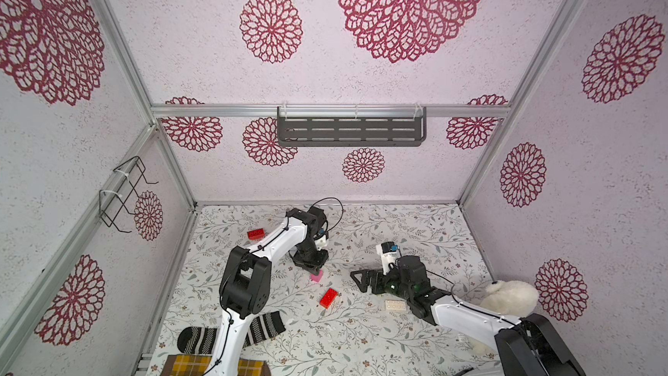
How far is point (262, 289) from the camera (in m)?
0.59
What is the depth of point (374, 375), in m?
0.81
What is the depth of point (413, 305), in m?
0.68
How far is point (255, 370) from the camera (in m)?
0.81
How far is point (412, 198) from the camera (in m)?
1.28
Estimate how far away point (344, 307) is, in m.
0.94
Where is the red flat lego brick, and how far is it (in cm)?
(331, 295), 94.6 cm
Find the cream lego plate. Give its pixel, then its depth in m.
(389, 305), 0.924 m
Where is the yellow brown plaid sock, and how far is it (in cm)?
(253, 375), 80.4 cm
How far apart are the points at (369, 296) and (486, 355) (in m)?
0.37
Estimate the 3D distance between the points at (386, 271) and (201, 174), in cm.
82.8
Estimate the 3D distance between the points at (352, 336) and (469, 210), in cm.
79.9
